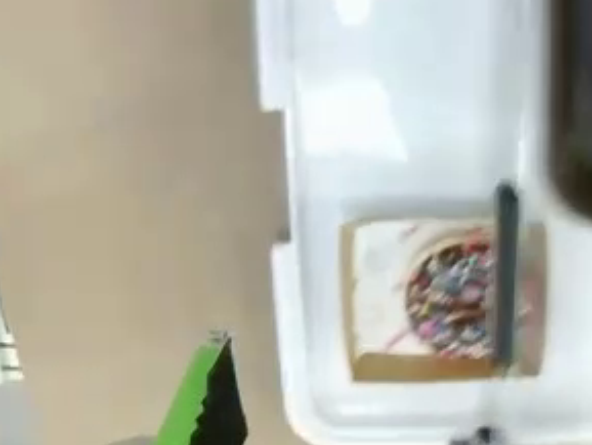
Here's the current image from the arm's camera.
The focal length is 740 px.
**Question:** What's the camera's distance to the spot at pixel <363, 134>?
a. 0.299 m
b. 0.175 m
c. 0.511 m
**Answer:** c

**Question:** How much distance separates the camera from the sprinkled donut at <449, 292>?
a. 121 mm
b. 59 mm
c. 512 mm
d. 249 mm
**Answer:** c

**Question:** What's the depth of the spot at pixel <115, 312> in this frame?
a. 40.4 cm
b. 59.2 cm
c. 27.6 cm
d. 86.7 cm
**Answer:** b

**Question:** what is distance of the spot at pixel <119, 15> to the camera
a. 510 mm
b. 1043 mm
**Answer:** a

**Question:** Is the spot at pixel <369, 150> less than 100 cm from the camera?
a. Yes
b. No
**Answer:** a

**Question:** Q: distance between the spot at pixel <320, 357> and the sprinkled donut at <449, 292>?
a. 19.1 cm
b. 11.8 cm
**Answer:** b

